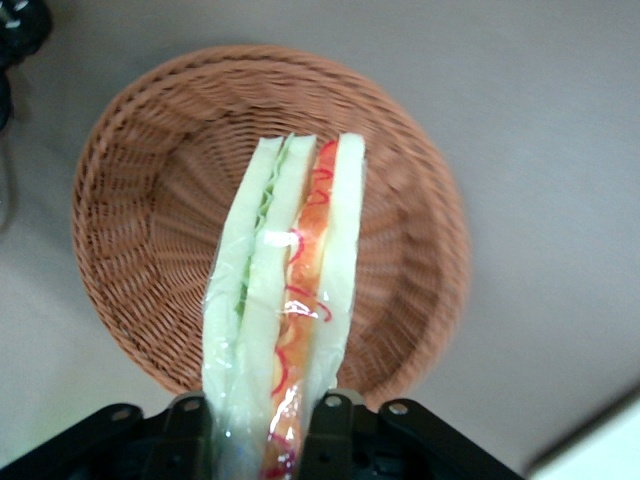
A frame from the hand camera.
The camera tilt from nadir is 21 deg.
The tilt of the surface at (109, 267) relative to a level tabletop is 60 deg.
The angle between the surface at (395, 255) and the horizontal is 3 deg.
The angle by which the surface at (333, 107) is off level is 57 deg.
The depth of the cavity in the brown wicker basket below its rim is 5 cm.
